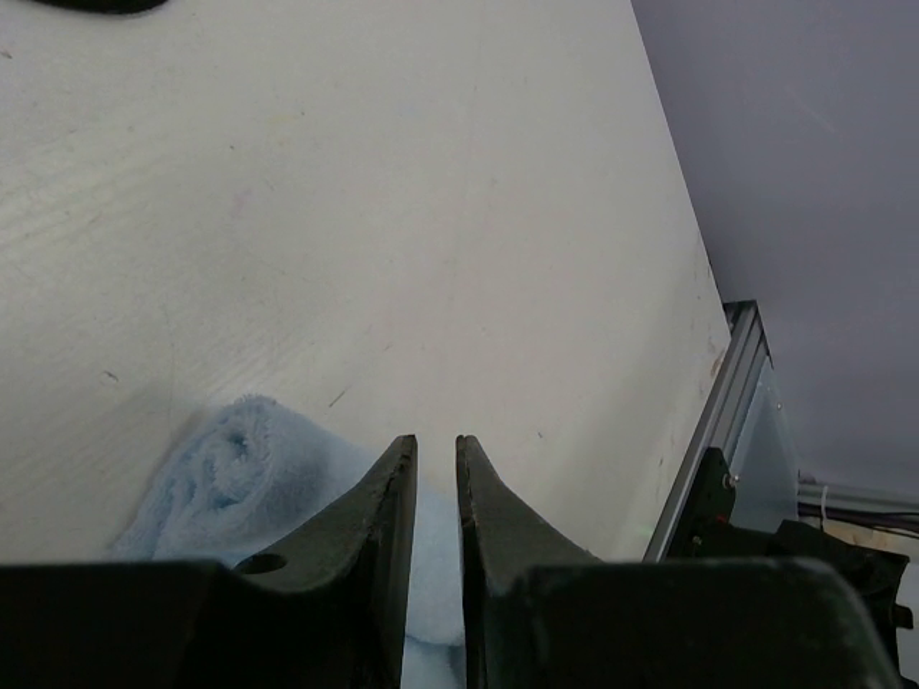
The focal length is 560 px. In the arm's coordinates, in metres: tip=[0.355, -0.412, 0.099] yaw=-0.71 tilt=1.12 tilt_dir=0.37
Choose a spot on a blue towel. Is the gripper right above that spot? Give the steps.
Blue towel: pixel (260, 470)
Spot straight below the gripper: (279, 425)
Gap right in the image ≈ -0.020 m
Gap up in the image ≈ -0.012 m
Image right, in the arm's axes = (cos(yaw), sin(yaw)) = (cos(-0.71), sin(-0.71)) = (0.758, -0.652)
Image up, in the arm's axes = (-sin(yaw), cos(yaw)) = (0.652, 0.758)
Move = gap right × image right + gap up × image up = -0.020 × (0.758, -0.652) + (-0.012) × (0.652, 0.758) = (-0.023, 0.004) m
Target = tip + move = (0.355, -0.412) + (-0.023, 0.004) = (0.332, -0.408) m
Length of the move = √((-0.023)² + 0.004²) = 0.023 m
Lined up (within 0.02 m)? 0.023 ≥ 0.02, so no
